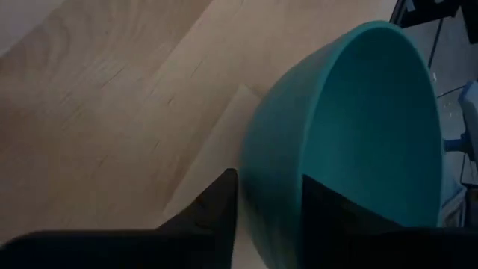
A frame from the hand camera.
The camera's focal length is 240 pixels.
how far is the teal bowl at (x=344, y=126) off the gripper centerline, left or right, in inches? 2.6 inches right
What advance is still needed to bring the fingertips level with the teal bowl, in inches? 2.9 inches
